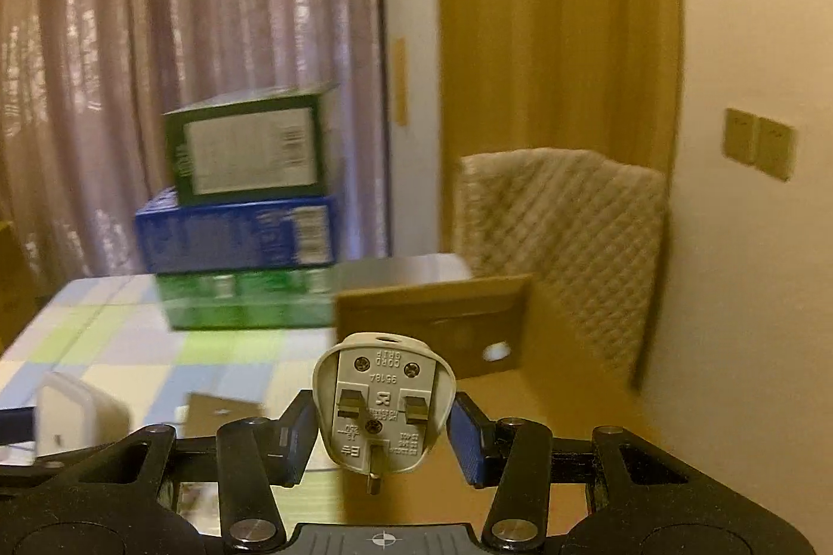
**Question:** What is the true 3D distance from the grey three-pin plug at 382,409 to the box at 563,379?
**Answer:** 320 millimetres

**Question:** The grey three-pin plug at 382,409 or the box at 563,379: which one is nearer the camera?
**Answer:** the grey three-pin plug

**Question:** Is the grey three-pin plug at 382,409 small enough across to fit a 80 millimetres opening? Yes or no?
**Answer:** yes

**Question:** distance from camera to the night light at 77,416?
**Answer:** 163 millimetres

